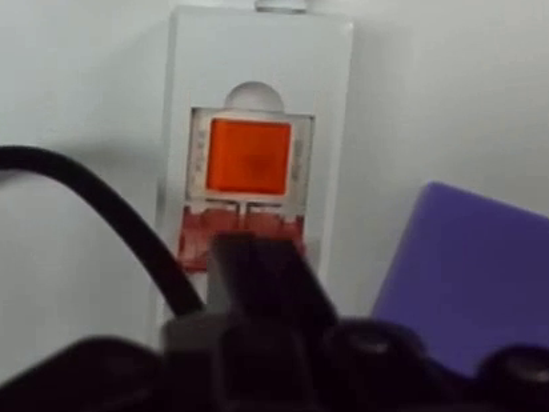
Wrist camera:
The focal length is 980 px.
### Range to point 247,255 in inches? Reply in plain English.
6.3 inches.

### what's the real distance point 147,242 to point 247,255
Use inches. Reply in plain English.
The distance is about 3.2 inches.

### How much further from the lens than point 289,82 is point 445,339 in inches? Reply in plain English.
My estimate is 2.3 inches.

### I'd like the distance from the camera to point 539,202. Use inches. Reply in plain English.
Looks like 12.3 inches.

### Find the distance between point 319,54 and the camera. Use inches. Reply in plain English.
Close to 10.3 inches.

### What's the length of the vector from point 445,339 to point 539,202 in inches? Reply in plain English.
About 2.0 inches, straight-line.

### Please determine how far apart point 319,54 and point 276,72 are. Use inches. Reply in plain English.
Looks like 0.5 inches.

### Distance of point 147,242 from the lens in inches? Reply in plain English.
Close to 9.3 inches.

